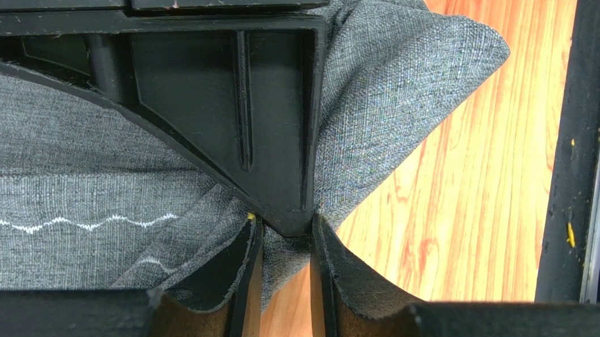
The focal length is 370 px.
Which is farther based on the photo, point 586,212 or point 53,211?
point 586,212

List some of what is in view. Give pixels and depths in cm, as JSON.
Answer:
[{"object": "napkin", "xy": [50, 169], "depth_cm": 16.3}]

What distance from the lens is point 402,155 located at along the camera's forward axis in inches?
5.94

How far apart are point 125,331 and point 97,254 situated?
0.490 ft

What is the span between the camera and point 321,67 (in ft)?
0.35

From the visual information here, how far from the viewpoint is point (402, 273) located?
17.6 centimetres

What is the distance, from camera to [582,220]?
20.3 centimetres

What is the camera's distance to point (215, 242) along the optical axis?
0.16 meters

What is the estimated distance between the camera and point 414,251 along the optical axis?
17.8 centimetres

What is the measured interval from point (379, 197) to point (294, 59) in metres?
0.09

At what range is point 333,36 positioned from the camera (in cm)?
16.6

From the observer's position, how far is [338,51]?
0.16 metres

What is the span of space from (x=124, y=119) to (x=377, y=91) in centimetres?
11.5

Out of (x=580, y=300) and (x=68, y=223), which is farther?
(x=580, y=300)

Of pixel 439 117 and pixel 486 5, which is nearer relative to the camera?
pixel 439 117

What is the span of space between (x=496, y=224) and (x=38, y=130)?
0.732ft

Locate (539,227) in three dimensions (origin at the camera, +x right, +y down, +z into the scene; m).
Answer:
(0.119, 0.029, 0.184)

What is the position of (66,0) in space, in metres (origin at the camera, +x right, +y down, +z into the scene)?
(-0.056, -0.040, 0.087)
